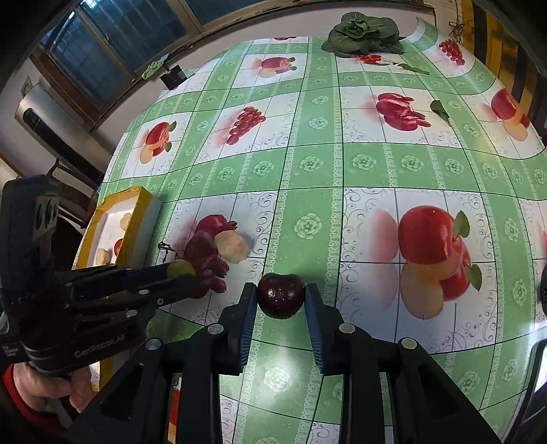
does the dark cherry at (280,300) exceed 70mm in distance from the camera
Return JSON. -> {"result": true}
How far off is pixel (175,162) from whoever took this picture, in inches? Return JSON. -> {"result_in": 11.6}
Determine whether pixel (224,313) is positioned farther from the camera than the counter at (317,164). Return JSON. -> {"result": false}
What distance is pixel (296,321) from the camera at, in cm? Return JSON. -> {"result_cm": 14.5}
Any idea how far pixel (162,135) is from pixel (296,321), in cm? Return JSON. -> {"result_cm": 37.7}
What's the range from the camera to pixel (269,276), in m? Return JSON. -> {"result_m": 0.121}
